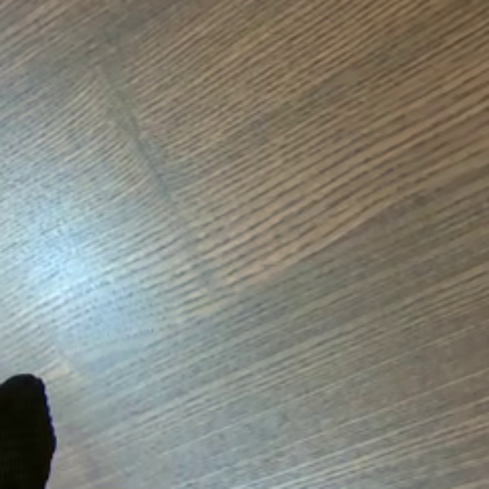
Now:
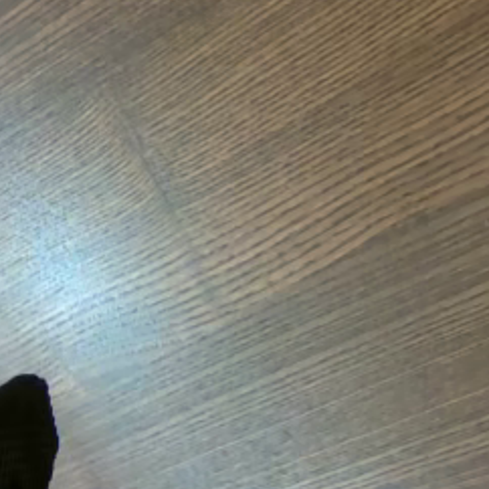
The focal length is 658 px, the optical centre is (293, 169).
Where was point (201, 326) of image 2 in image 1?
[197, 309]
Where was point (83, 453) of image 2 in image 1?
[80, 438]
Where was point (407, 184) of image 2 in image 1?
[404, 165]
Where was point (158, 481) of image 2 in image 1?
[155, 465]
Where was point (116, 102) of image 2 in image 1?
[109, 83]
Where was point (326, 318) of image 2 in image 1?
[323, 300]
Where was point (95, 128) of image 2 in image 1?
[89, 110]
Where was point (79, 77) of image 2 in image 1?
[72, 59]
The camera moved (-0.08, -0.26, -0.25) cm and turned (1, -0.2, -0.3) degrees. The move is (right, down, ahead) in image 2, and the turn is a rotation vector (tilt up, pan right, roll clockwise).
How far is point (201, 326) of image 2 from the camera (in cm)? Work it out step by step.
Same point in image 1: (197, 309)
Lens distortion: small
With the camera's turn undone = (197, 309) rotated by (-1, 0.2, 0.3) degrees = (198, 320)
Shift in y = 320 - 326 = -6 px, too small to triangulate
Estimated depth ≈ 25.4 cm
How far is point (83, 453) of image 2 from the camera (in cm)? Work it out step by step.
Same point in image 1: (80, 438)
Lens distortion: small
With the camera's turn undone = (80, 438) rotated by (-1, 0.2, 0.3) degrees = (80, 450)
Shift in x = 80 - 83 = -3 px, too small to triangulate
Estimated depth ≈ 27.3 cm
